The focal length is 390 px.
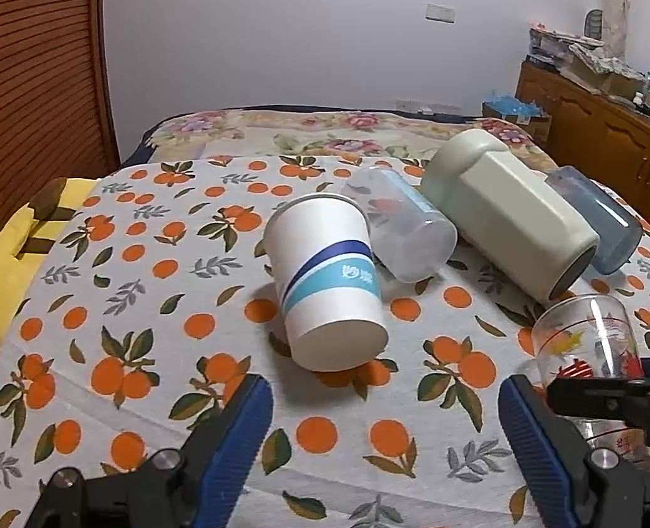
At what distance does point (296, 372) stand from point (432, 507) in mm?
103

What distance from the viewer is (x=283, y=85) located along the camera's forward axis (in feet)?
6.568

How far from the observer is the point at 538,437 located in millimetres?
73

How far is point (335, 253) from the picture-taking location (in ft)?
0.660

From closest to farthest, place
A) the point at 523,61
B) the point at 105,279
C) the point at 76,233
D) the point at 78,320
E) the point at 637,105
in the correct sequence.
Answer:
the point at 78,320, the point at 105,279, the point at 76,233, the point at 637,105, the point at 523,61

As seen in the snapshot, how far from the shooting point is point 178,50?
70.13 inches

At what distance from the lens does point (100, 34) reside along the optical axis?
2.911ft

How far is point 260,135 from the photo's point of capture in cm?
115.3

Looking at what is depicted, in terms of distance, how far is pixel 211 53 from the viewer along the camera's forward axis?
1825 millimetres

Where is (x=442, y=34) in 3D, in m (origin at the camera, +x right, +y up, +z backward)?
(0.615, 1.324, -1.853)

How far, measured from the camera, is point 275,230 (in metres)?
0.228

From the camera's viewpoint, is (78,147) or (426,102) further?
(426,102)

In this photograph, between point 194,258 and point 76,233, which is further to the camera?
point 76,233

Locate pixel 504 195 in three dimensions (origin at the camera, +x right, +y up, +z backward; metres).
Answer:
(0.125, 0.050, -0.249)

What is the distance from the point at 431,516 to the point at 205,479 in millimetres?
125

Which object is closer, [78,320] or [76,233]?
[78,320]

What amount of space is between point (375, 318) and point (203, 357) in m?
0.105

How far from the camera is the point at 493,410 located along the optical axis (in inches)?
7.49

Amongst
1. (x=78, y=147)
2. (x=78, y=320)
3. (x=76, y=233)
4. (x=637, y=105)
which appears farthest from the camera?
(x=637, y=105)

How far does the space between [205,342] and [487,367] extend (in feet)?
0.567

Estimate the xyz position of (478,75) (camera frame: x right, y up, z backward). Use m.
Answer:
(0.889, 1.169, -2.022)

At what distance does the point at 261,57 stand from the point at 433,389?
6.895 feet

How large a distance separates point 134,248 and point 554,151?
2.073m
